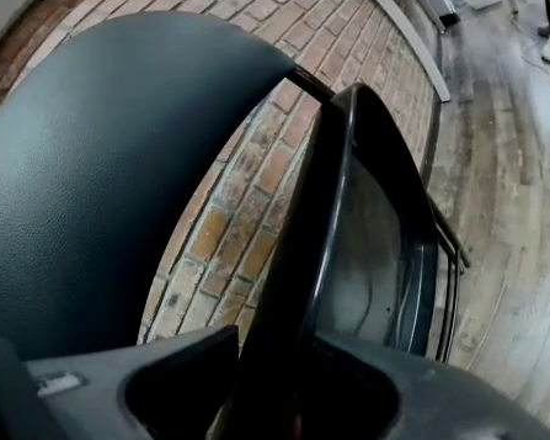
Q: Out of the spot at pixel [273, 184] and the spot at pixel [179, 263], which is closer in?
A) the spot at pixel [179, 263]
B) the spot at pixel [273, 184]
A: A) the spot at pixel [179, 263]
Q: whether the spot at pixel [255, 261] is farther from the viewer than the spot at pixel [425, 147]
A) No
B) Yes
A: A) No
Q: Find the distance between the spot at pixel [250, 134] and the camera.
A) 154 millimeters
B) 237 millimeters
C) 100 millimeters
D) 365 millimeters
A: D) 365 millimeters
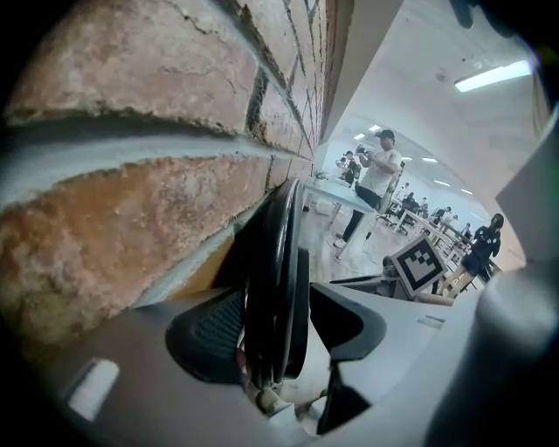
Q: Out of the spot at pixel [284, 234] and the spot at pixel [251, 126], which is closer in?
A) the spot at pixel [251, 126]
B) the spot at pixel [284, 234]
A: A) the spot at pixel [251, 126]
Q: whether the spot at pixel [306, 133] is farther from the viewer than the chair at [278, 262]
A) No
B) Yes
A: B) Yes
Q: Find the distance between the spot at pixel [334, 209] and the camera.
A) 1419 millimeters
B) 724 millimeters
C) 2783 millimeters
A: C) 2783 millimeters
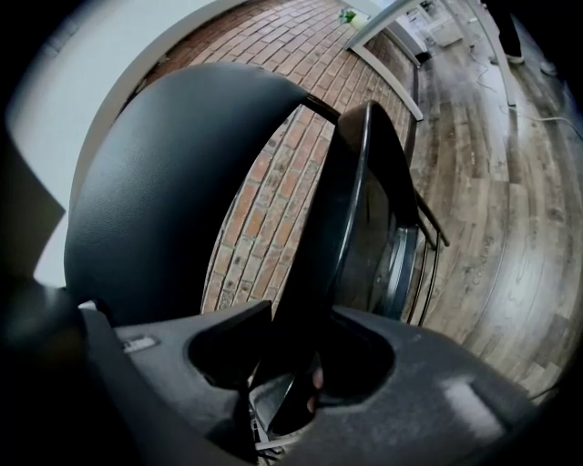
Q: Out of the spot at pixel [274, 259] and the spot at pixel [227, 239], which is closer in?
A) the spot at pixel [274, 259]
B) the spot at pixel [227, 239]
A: B) the spot at pixel [227, 239]
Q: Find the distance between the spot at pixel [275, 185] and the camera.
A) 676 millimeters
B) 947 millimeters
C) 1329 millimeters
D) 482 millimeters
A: D) 482 millimeters
